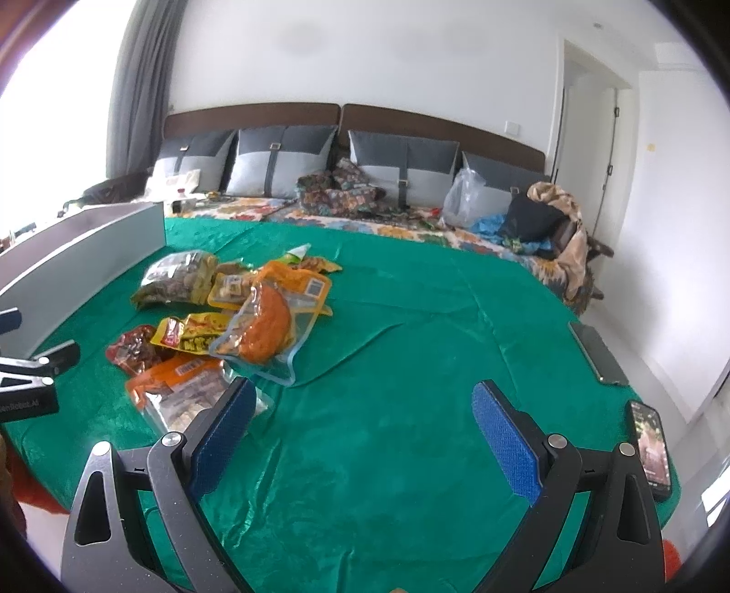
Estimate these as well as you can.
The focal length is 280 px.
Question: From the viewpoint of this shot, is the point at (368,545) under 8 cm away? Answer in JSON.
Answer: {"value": false}

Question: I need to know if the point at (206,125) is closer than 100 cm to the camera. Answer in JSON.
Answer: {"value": false}

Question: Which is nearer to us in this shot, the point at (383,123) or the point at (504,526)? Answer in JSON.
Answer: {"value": "point at (504,526)"}

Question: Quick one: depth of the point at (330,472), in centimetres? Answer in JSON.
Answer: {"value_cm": 17.9}

